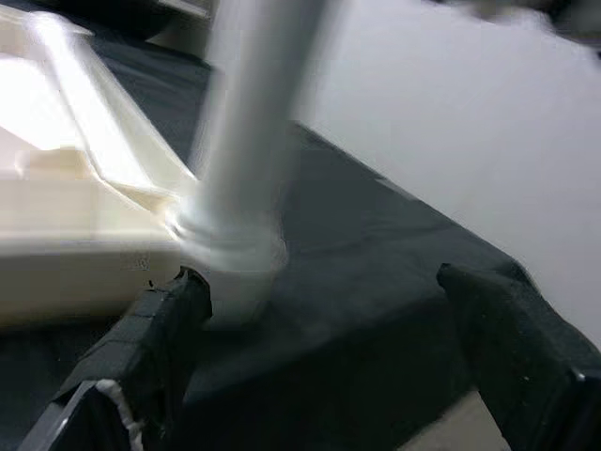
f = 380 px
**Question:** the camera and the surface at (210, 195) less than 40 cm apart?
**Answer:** Yes

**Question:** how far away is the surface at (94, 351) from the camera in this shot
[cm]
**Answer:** 6.6 cm

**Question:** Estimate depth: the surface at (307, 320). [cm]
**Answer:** 22.3 cm

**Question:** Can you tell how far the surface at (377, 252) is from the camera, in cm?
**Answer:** 34.3 cm

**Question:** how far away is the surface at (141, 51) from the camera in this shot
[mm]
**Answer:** 772 mm

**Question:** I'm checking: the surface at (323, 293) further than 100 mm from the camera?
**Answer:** Yes

